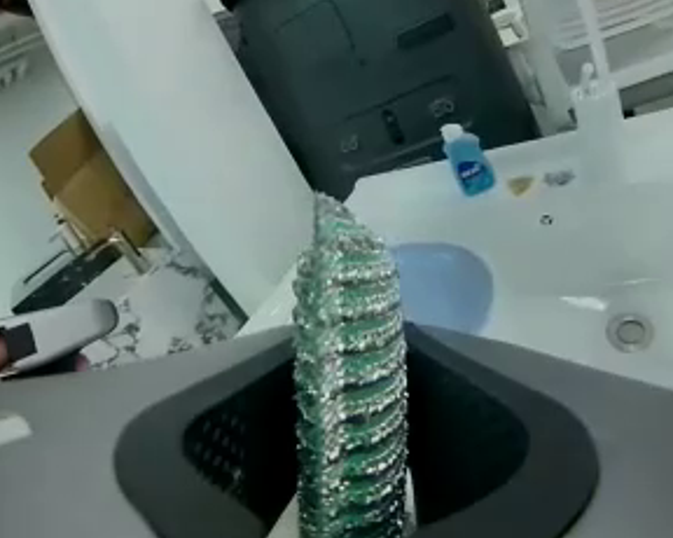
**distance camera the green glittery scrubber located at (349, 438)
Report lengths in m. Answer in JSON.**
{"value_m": 0.08}

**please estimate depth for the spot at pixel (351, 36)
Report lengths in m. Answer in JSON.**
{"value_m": 0.60}

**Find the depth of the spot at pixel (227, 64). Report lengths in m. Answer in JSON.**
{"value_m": 0.65}

